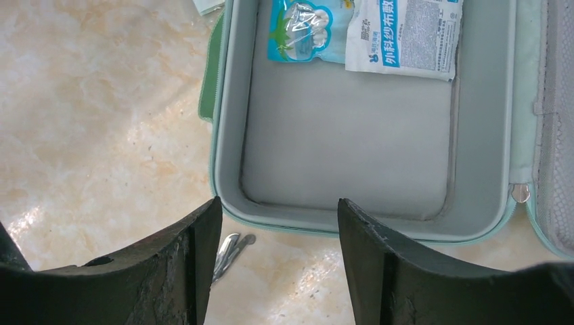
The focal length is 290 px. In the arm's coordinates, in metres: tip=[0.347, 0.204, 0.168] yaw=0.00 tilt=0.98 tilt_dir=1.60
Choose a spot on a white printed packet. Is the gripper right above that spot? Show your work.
White printed packet: at (403, 34)
Where the gripper would land: (286, 201)
Gap right in the image ≈ 0.108 m
Gap up in the image ≈ 0.155 m
Image right, in the arm's axes = (cos(yaw), sin(yaw)) = (cos(0.00), sin(0.00)) = (1.000, 0.000)
Image up, in the arm's axes = (-sin(yaw), cos(yaw)) = (0.000, 1.000)
Move = gap right * image right + gap up * image up = 0.108 * (1.000, 0.000) + 0.155 * (0.000, 1.000) = (0.108, 0.155) m
Target = tip + move = (0.347, 0.204) + (0.108, 0.155) = (0.455, 0.359) m
Length of the move = sqrt(0.108^2 + 0.155^2) = 0.189 m
Lined up (within 0.02 m)? 0.189 >= 0.02, so no
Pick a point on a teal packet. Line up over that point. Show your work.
Teal packet: at (301, 30)
Where the gripper would land: (286, 201)
Gap right in the image ≈ 0.014 m
Gap up in the image ≈ 0.163 m
Image right, in the arm's axes = (cos(yaw), sin(yaw)) = (cos(0.00), sin(0.00)) = (1.000, 0.000)
Image up, in the arm's axes = (-sin(yaw), cos(yaw)) = (0.000, 1.000)
Move = gap right * image right + gap up * image up = 0.014 * (1.000, 0.000) + 0.163 * (0.000, 1.000) = (0.014, 0.163) m
Target = tip + move = (0.347, 0.204) + (0.014, 0.163) = (0.361, 0.367) m
Length of the move = sqrt(0.014^2 + 0.163^2) = 0.164 m
Already lined up (within 0.02 m)? 0.164 >= 0.02, so no
